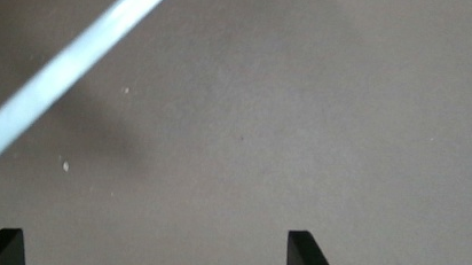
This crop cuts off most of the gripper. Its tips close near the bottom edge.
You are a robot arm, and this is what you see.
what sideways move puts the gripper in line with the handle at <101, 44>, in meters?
left: 0.018 m
